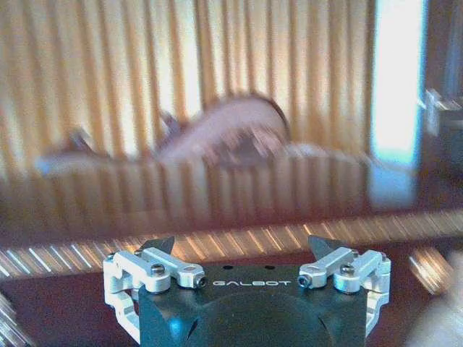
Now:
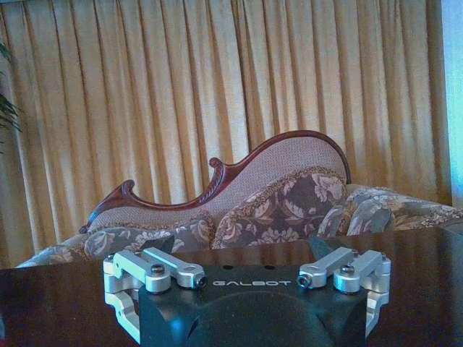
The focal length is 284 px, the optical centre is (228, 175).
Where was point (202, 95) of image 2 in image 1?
[158, 55]
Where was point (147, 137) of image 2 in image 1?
[101, 94]
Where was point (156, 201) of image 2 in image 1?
[110, 158]
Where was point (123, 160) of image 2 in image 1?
[75, 116]
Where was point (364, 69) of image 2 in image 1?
[312, 42]
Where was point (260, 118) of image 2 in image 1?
[214, 81]
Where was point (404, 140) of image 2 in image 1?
[341, 111]
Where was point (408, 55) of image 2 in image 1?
[350, 32]
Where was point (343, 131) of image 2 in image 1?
[288, 97]
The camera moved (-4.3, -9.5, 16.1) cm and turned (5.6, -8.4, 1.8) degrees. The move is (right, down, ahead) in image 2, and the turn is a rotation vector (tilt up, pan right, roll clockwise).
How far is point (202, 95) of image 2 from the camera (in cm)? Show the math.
Match in image 1: (158, 55)
Lens distortion: small
Without the rotation = (158, 55) rotated by (-5.6, 8.4, -1.8) degrees = (200, 91)
Shift in y = 91 - 95 = -4 px, too small to triangulate
Depth ≈ 223.2 cm
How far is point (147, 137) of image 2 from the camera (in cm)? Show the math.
Match in image 1: (101, 94)
Lens distortion: small
Without the rotation = (101, 94) rotated by (-5.6, 8.4, -1.8) degrees = (148, 130)
Shift in y = 130 - 137 = -7 px, too small to triangulate
Depth ≈ 226.4 cm
